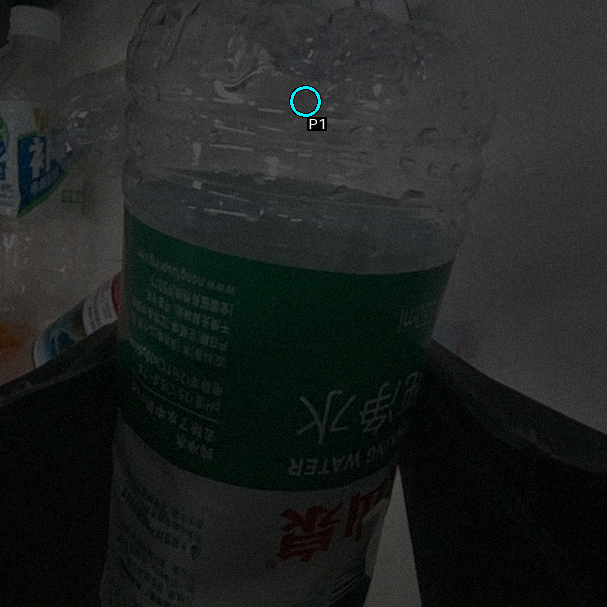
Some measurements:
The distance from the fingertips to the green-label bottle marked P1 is 2.7 inches.
